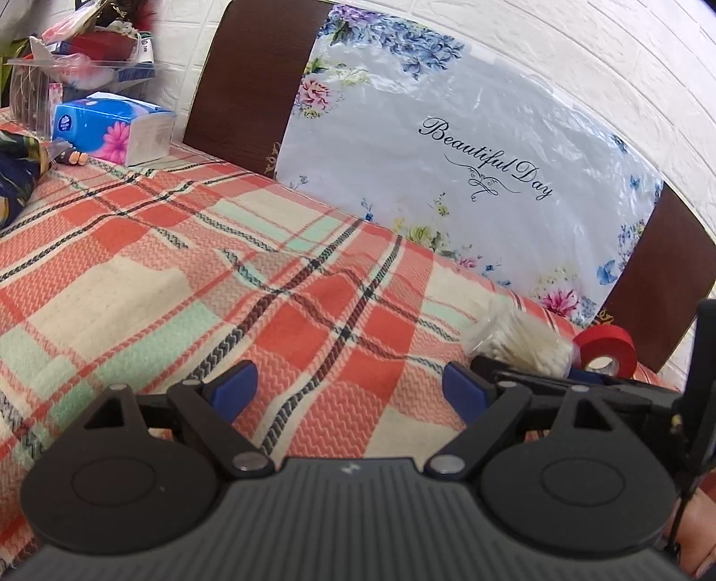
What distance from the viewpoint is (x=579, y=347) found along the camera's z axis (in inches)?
8.47

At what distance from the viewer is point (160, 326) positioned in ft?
0.459

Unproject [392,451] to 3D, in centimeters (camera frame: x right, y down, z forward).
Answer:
(2.0, 7.3, 13.6)

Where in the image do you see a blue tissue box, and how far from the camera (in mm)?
(112,130), 241 mm

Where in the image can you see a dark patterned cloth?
[18, 174]

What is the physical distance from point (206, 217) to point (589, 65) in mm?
447

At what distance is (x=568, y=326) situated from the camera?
1.075ft

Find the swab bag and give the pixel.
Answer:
(524,340)

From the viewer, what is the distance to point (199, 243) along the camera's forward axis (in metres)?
0.205

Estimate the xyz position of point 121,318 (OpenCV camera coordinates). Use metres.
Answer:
(-0.104, 0.014, 0.127)

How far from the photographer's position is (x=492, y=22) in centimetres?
26.6

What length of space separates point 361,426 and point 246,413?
0.051 metres

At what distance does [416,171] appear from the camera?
13.68 inches

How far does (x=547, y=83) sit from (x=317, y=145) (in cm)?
27.9

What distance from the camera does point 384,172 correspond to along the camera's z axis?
358 mm

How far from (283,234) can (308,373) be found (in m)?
0.135

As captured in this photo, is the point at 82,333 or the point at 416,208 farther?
the point at 416,208

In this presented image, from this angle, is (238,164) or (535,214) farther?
(238,164)

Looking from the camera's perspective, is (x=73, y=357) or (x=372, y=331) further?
(x=372, y=331)

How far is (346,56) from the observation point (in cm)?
30.8
